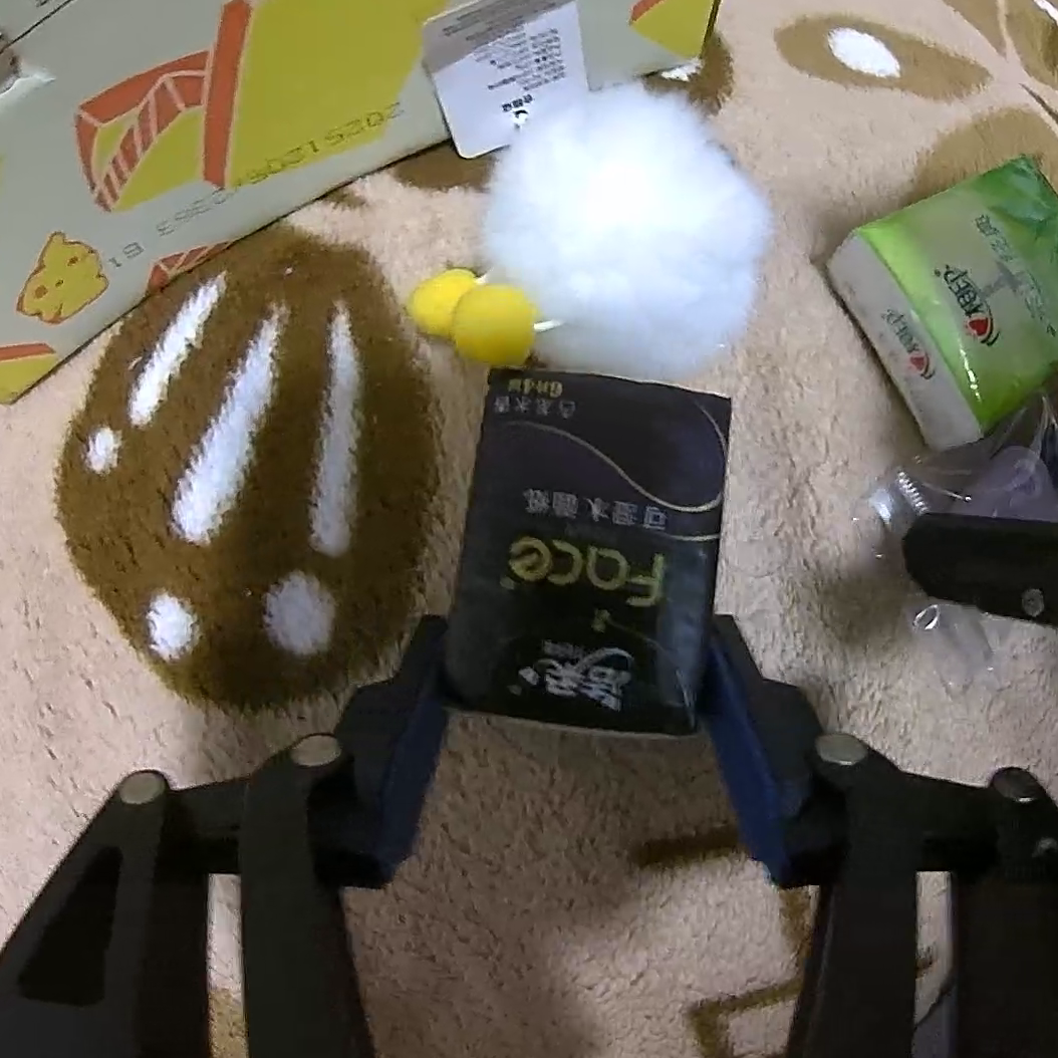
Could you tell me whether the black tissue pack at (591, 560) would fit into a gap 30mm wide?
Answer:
No.
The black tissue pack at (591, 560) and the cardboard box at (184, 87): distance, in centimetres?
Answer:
Around 12.0cm, point to point.
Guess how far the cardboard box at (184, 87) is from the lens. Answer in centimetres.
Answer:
It's about 8.5cm away.
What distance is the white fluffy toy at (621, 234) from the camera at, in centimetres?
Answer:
9.9cm.
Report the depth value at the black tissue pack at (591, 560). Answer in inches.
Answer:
The black tissue pack at (591, 560) sits about 3.9in away.
